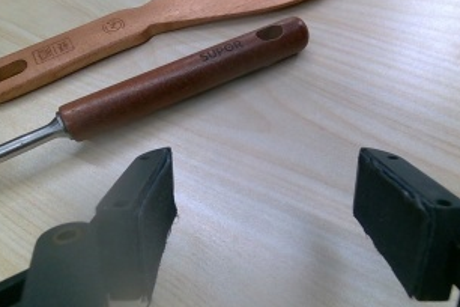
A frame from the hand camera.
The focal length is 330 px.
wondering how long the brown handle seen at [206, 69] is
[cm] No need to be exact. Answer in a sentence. The real-world length of the brown handle seen at [206, 69] comes to approximately 12cm.
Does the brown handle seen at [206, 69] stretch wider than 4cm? no
